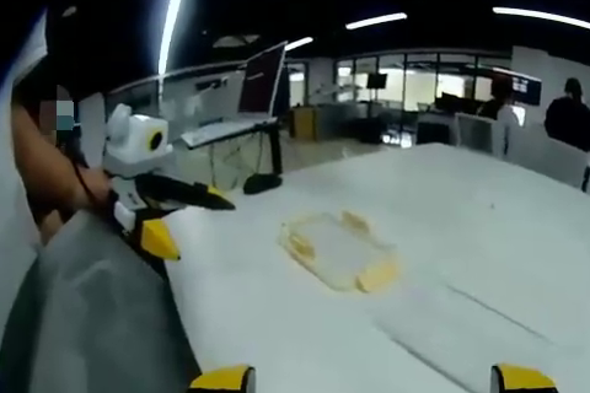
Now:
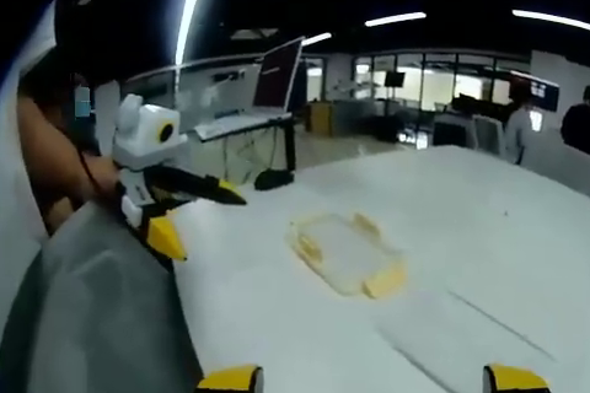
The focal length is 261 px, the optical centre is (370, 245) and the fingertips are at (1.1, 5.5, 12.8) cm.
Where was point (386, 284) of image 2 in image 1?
[378, 278]
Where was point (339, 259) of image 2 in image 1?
[331, 256]
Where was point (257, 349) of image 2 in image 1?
[252, 347]
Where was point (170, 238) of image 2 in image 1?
[163, 239]
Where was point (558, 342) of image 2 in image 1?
[555, 327]
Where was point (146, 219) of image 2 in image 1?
[140, 222]
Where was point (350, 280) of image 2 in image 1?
[343, 276]
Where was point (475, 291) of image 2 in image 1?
[468, 282]
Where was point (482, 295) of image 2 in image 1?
[476, 286]
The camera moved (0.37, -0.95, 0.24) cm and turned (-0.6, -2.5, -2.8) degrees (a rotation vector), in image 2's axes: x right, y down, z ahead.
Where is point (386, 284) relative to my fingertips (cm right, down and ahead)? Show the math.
Same point in image 1: (378, 278)
Lens distortion: small
Corrected for the turn = (378, 278) rotated by (0.6, 2.5, 2.8) degrees = (388, 276)
Parallax in y = 276 − 284 = -8 px, too small to triangulate
Depth by eye ≈ 31.9 cm
Right of the camera = (x − centre x) × depth ÷ focal length = (386 − 370) × 31.9 ÷ 261 = 2.0 cm
Down from the camera = (y − centre y) × depth ÷ focal length = (284 − 245) × 31.9 ÷ 261 = 4.8 cm
From the fingertips = (right, down, depth) − fingertips = (2.0, 4.8, 31.9) − (1.1, 5.5, 12.8) = (0.9, -0.7, 19.1) cm
Between the fingers? no
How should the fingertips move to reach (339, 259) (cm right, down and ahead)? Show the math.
Same point in image 1: (331, 256)
Lens distortion: small
Corrected for the turn = (331, 256) rotated by (0.6, 2.5, 2.8) degrees = (342, 252)
Parallax in y = 252 − 259 = -7 px, too small to triangulate
Depth by eye ≈ 35.8 cm
Right of the camera = (x − centre x) × depth ÷ focal length = (339 − 370) × 35.8 ÷ 261 = -4.3 cm
Down from the camera = (y − centre y) × depth ÷ focal length = (259 − 245) × 35.8 ÷ 261 = 1.9 cm
From the fingertips = (right, down, depth) − fingertips = (-4.3, 1.9, 35.8) − (1.1, 5.5, 12.8) = (-5.4, -3.6, 23.0) cm
Between the fingers? no
